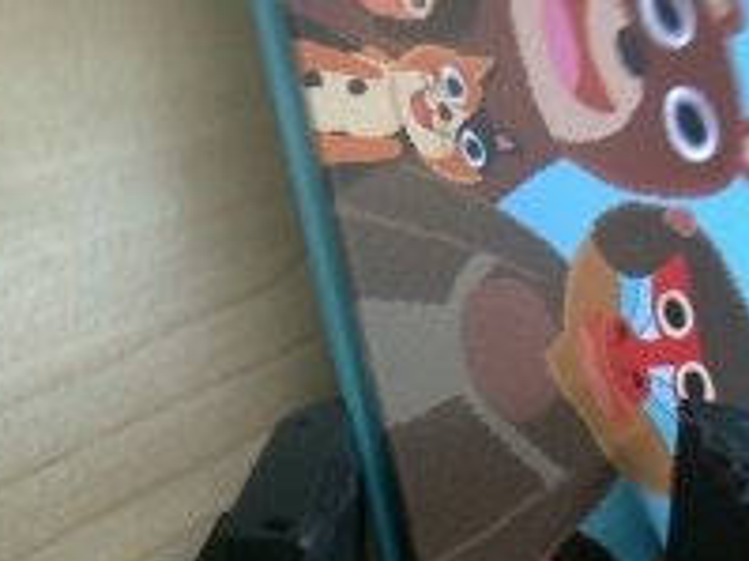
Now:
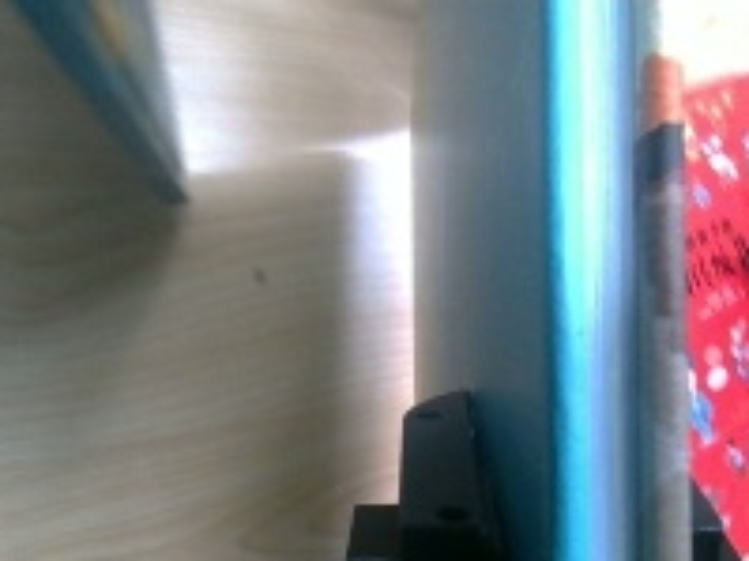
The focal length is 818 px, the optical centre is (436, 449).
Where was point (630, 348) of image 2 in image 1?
moved
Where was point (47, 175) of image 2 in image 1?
out of view
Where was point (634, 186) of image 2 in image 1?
moved
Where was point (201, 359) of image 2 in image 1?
out of view
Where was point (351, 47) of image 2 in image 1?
out of view
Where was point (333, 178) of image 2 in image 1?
out of view
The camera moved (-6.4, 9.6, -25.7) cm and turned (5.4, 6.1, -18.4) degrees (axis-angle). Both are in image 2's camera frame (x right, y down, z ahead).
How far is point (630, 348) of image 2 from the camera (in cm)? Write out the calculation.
Same point in image 1: it moved, so can't triangulate
Depth ≈ 6.7 cm
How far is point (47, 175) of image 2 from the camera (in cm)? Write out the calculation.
Same point in image 1: out of view, so can't triangulate
Depth ≈ 26.5 cm
